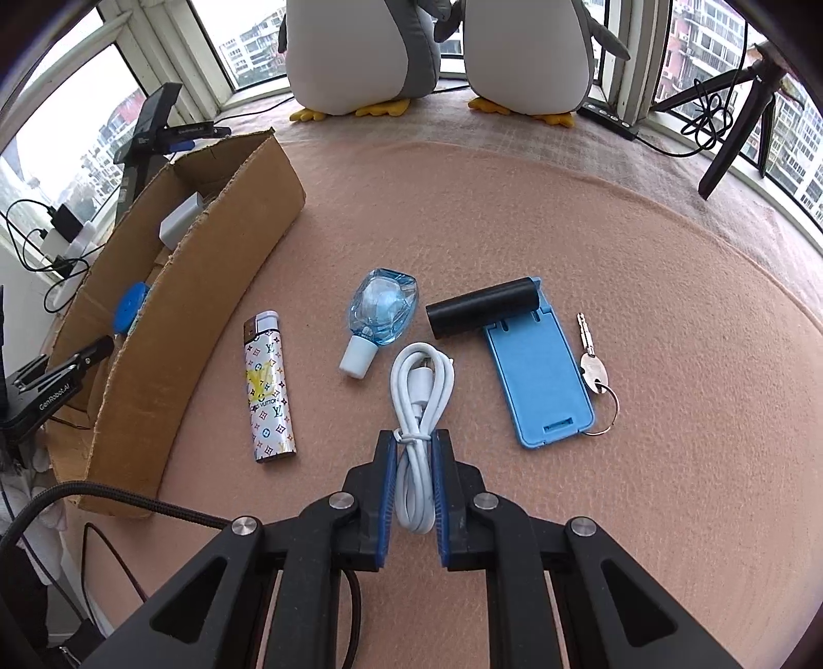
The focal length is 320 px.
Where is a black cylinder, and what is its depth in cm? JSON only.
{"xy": [481, 307], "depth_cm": 13.9}
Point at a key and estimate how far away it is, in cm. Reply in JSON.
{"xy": [592, 366], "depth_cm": 13.2}
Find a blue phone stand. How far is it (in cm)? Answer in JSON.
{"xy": [540, 381], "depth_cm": 13.2}
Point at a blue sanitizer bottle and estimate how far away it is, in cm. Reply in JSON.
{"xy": [381, 314], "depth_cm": 14.6}
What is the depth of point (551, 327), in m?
0.141
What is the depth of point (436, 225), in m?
0.181
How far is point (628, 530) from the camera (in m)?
0.105
